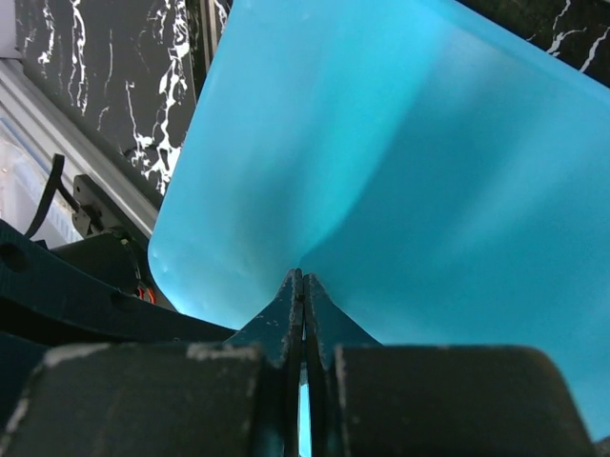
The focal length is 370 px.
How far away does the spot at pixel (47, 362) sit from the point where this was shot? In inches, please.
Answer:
~1.3in
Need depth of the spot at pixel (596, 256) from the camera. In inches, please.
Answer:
~4.1in
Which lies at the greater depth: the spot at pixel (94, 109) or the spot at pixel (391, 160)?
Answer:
The spot at pixel (94, 109)
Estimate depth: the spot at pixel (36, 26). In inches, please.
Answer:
~13.7in
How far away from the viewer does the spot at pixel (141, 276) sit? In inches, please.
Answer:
~13.3in
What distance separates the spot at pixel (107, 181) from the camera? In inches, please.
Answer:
~13.8in
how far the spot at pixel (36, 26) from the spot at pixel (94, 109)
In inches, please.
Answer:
~4.2in
